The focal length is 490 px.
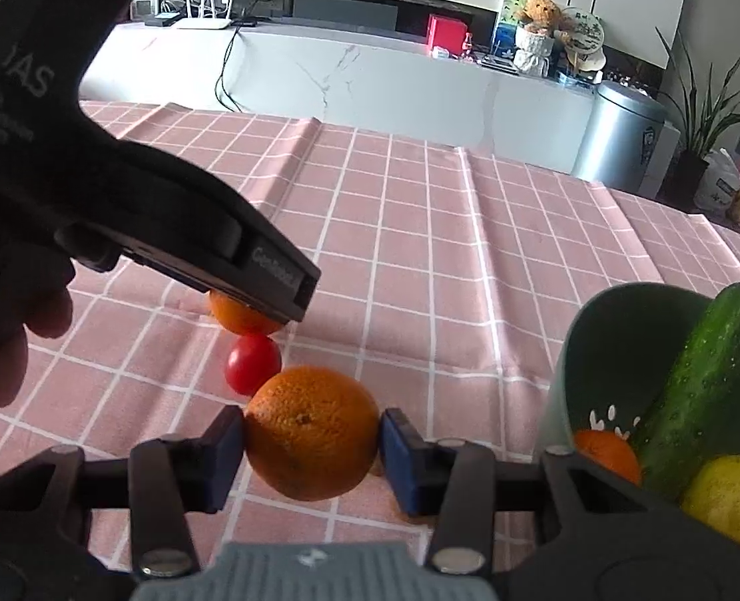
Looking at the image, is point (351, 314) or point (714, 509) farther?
point (351, 314)

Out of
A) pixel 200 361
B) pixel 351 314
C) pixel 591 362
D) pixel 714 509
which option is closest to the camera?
pixel 714 509

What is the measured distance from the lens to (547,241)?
403 mm

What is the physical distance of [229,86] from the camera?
1563 millimetres

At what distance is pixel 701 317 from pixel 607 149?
4.690ft

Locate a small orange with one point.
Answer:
(608,454)

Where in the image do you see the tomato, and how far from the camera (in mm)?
[253,363], 218 mm

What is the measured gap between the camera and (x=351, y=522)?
190 millimetres

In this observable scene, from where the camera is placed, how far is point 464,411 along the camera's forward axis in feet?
0.802

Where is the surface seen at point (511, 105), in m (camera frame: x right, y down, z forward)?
(0.497, -0.659, 1.569)

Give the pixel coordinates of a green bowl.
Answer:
(581, 345)

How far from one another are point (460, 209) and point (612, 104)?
1268 millimetres

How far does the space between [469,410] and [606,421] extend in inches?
3.15

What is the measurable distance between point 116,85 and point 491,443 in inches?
72.97

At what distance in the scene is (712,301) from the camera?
21.0cm

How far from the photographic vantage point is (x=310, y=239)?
0.344 meters

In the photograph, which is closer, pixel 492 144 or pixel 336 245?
pixel 336 245

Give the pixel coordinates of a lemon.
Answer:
(735, 501)

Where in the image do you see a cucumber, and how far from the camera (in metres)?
(695, 385), 0.185 metres

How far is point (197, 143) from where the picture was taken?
0.448m

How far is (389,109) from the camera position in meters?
1.607

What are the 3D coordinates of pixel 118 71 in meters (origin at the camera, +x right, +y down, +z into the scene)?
(-0.891, -0.842, 1.510)
